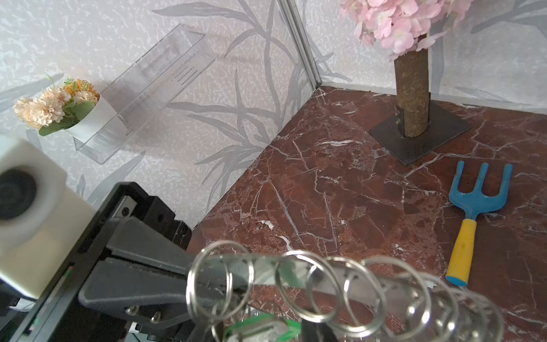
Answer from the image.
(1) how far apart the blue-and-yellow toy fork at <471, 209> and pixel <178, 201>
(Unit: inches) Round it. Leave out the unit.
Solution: 29
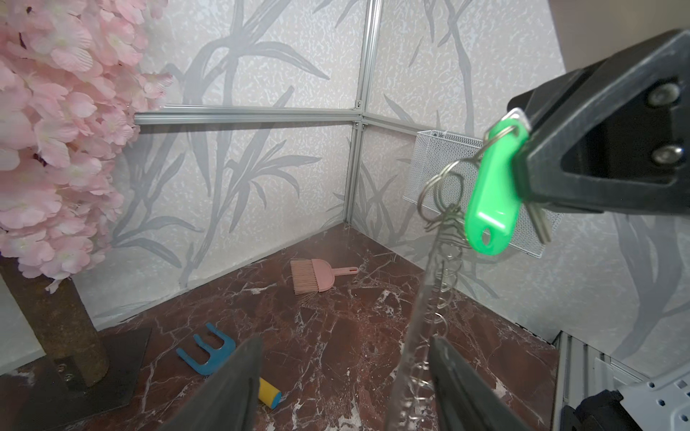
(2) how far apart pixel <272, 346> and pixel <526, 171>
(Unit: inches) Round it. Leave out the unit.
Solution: 21
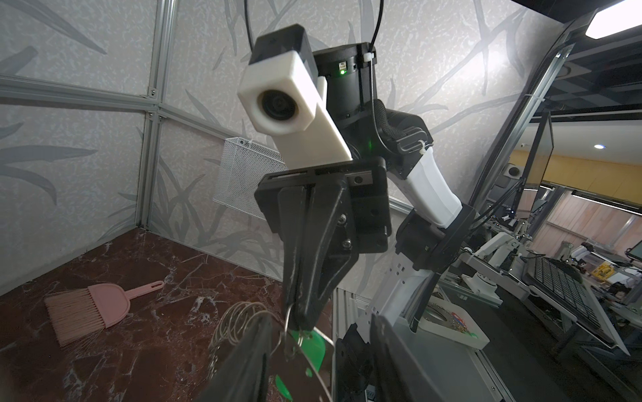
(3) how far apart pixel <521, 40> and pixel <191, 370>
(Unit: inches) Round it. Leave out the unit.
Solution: 43
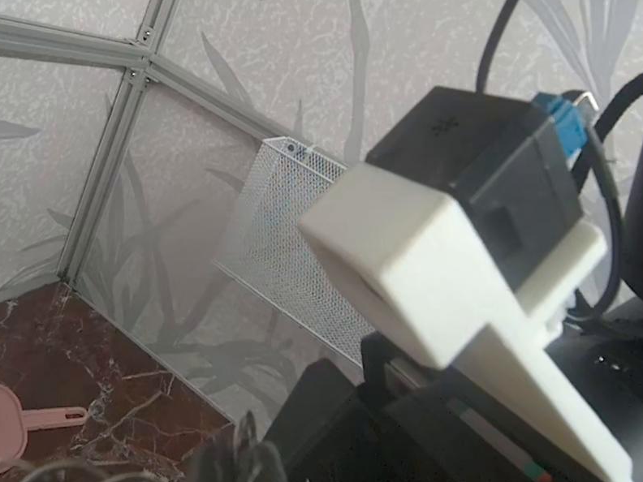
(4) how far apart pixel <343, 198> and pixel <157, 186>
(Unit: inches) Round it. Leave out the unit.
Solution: 32
